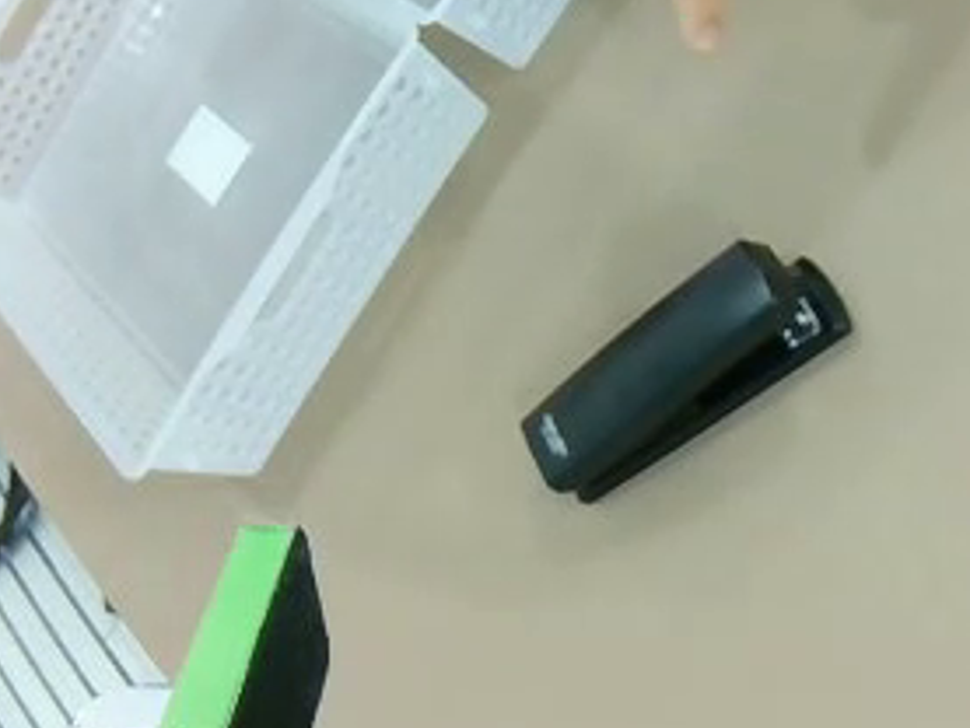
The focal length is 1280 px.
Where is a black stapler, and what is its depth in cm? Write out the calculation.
Location: (751, 316)
Edge pixels: (535, 460), (821, 269)
Size in pixels = √((821 − 535)² + (460 − 269)²) = 344 px
Actual size ≈ 12.1 cm
Distance from the camera = focal length × actual size ÷ size in pixels = 1280 × 12.1 ÷ 344 = 45.0 cm
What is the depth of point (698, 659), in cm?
42.6
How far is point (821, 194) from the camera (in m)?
0.464
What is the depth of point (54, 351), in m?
0.530
